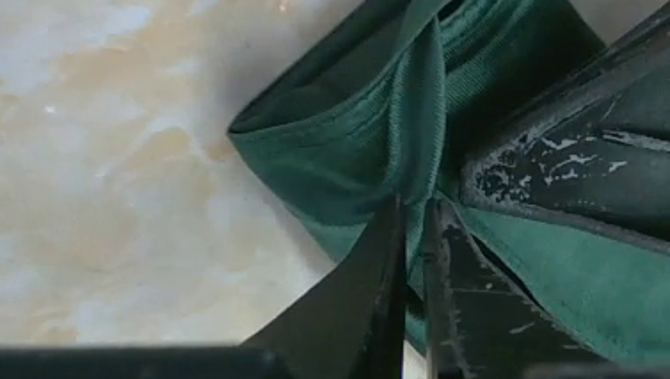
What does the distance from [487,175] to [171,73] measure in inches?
2.90

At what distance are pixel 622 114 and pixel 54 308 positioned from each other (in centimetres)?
12.9

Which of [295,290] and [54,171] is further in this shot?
[295,290]

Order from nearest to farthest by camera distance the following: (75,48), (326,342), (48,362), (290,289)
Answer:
(48,362), (326,342), (75,48), (290,289)

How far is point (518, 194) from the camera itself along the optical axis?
173 mm

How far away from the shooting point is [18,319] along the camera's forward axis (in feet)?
0.56

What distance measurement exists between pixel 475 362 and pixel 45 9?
0.12 metres

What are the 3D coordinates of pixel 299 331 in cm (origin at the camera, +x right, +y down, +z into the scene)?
(-0.4, 1.5, 8.7)

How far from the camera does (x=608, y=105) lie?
160 millimetres

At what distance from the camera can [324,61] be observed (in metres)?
0.18

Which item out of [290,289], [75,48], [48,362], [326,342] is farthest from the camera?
[290,289]

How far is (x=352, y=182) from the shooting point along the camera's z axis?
0.17 metres

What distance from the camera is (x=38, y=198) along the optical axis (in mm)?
168

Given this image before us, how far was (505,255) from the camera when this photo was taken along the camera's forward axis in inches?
7.85

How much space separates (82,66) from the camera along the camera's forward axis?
0.17 metres

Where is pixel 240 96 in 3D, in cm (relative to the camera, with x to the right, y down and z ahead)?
(-2.1, -2.1, 17.8)

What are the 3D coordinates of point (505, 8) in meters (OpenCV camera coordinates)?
(0.042, -0.044, 0.183)

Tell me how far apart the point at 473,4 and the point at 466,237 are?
0.08 m

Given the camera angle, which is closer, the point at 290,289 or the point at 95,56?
the point at 95,56

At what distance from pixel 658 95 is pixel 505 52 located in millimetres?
43

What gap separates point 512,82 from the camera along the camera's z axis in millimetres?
189

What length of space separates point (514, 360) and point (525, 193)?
10.1 cm

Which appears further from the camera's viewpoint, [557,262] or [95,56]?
[557,262]
